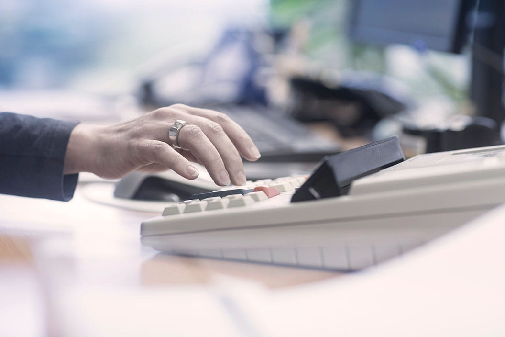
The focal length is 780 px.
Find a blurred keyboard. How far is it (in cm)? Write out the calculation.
Location: (280, 135)
Edge pixels: (214, 106), (336, 152)
Size in the image = √((336 − 214)² + (152 − 106)²) = 130 px
Real size ≈ 22.0 cm
Distance from the camera = focal length × real size / size in the image = 780 × 22.0 / 130 = 132.0 cm
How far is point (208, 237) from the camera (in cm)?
70.3
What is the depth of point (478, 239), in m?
0.503
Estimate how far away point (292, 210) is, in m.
0.667
